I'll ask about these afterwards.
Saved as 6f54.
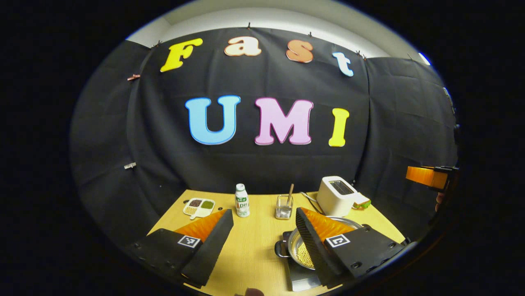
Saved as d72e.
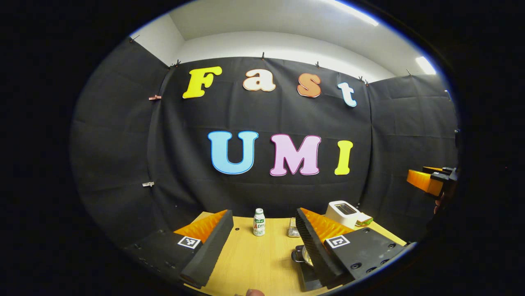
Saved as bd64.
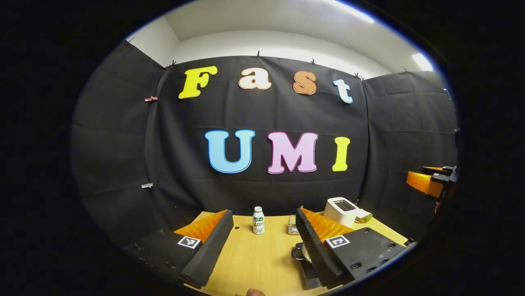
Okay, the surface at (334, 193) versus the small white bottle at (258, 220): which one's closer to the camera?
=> The small white bottle at (258, 220)
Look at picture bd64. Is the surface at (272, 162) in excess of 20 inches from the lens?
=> Yes
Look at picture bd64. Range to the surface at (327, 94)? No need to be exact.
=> 35 inches
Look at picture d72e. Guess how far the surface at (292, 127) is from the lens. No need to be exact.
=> 34 inches
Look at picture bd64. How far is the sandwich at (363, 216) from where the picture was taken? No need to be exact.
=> 20 inches
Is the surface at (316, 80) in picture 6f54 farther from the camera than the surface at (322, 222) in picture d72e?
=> Yes
